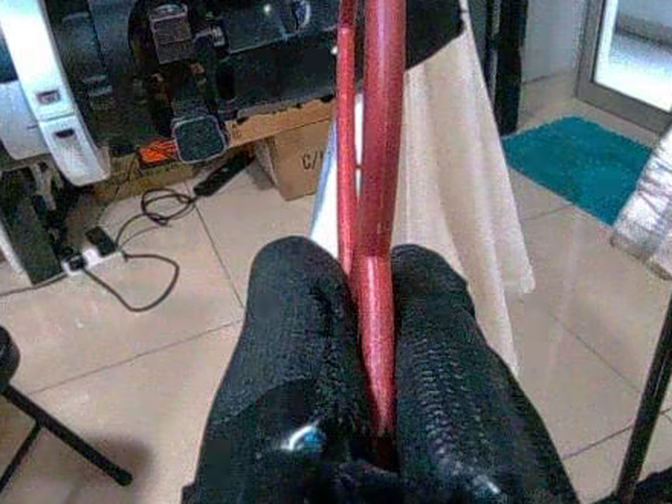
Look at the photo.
the spot at pixel (51, 260) depth value: 52.7 in.
camera depth of the spot at pixel (182, 45): 6.0 in.
real distance the spot at pixel (388, 71) to the spot at pixel (332, 269): 1.0 in.
